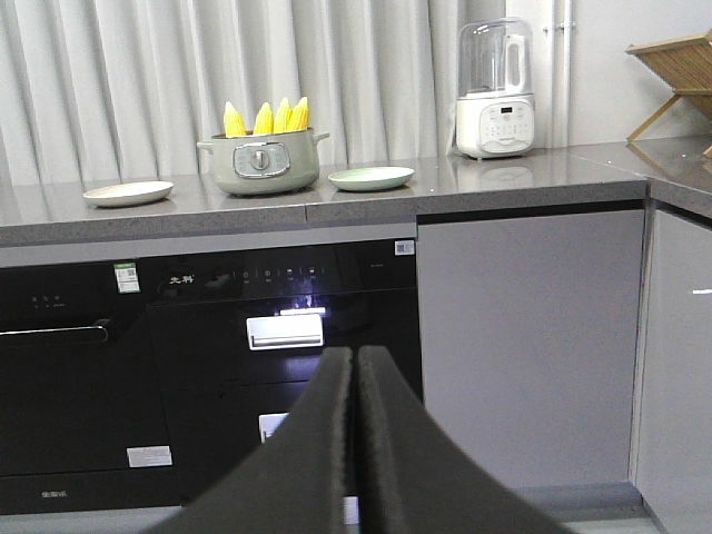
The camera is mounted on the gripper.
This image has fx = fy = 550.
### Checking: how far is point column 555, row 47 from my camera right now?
about 1.61 metres

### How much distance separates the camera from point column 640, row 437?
about 1.25 metres

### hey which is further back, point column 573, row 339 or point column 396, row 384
point column 573, row 339

